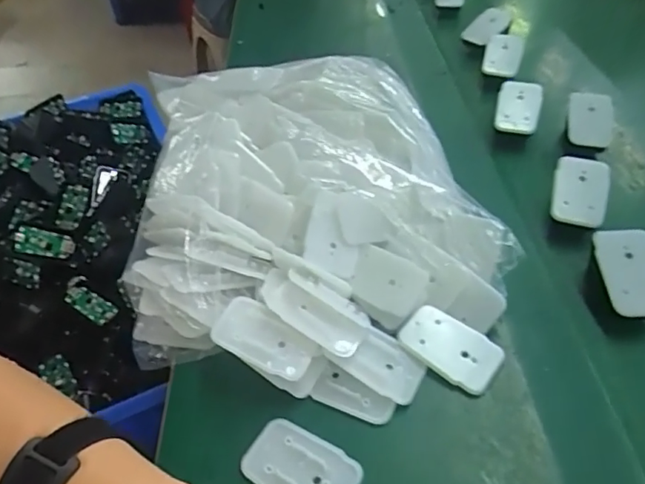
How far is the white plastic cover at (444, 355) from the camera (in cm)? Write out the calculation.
Edges: (407, 321), (493, 376)
Actual size ≈ 7.2 cm
Size in the image = √((493 - 407)² + (376 - 321)²) = 102 px
Focal length ≈ 520 px
Depth = focal length × actual size / size in the image = 520 × 7.2 / 102 = 36.7 cm
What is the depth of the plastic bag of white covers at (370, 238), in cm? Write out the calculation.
Edges: (131, 253), (521, 253)
Actual size ≈ 34.1 cm
Size in the image = 521 - 131 = 390 px
Depth = focal length × actual size / size in the image = 520 × 34.1 / 390 = 45.5 cm
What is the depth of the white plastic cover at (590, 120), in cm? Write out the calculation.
Edges: (590, 92), (590, 147)
Actual size ≈ 5.6 cm
Size in the image = 147 - 92 = 55 px
Depth = focal length × actual size / size in the image = 520 × 5.6 / 55 = 52.9 cm
